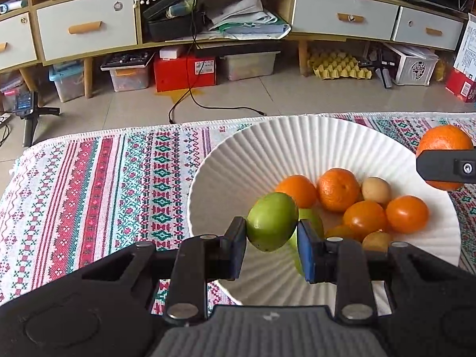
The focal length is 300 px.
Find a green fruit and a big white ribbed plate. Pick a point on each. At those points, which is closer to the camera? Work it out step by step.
Green fruit: at (271, 221), depth ~ 14.4 cm
Big white ribbed plate: at (247, 165), depth ~ 24.7 cm
Depths: 14.4 < 24.7
Answer: green fruit
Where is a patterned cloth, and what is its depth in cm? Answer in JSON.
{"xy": [84, 196], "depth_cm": 23.8}
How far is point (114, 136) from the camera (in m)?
0.303
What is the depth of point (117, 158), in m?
0.279
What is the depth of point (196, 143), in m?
0.307
